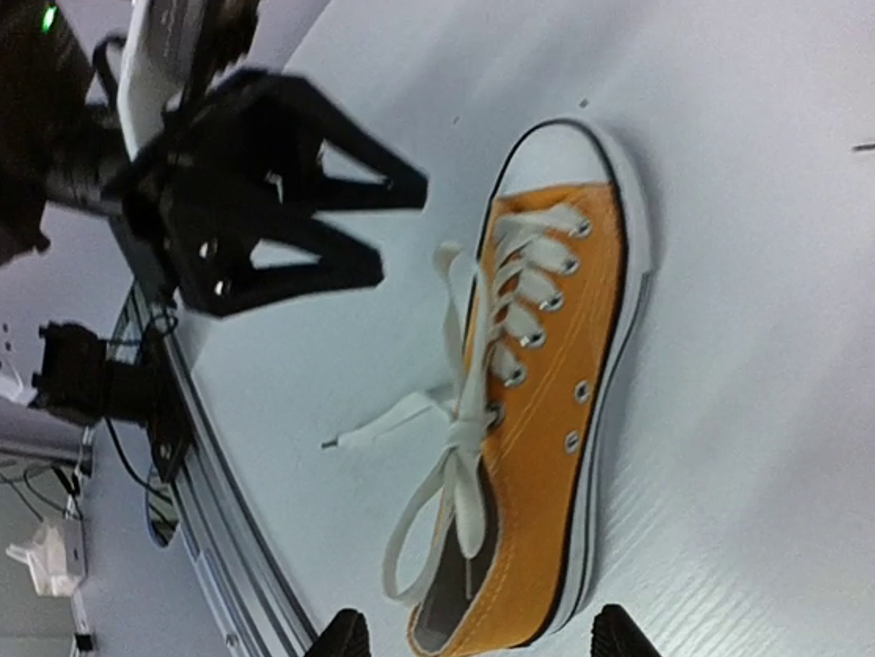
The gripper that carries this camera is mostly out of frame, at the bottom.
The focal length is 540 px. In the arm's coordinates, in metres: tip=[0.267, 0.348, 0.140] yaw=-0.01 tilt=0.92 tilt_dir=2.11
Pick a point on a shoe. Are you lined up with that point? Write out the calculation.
Shoe: at (561, 267)
Going straight down, the gripper lands at: (681, 554)
Gap right in the picture ≈ -0.026 m
Gap up in the picture ≈ 0.116 m
Picture right, in the arm's axes = (cos(yaw), sin(yaw)) = (cos(-0.01), sin(-0.01)) = (1.000, -0.010)
Picture up, in the arm's axes = (-sin(yaw), cos(yaw)) = (0.010, 1.000)
Move = gap right × picture right + gap up × picture up = -0.026 × (1.000, -0.010) + 0.116 × (0.010, 1.000) = (-0.025, 0.116) m
Goal = tip + move = (0.267, 0.348) + (-0.025, 0.116) = (0.242, 0.464) m
Distance to move = √((-0.025)² + 0.116²) = 0.119 m
Lined up (within 0.02 m)? 0.119 ≥ 0.02, so no
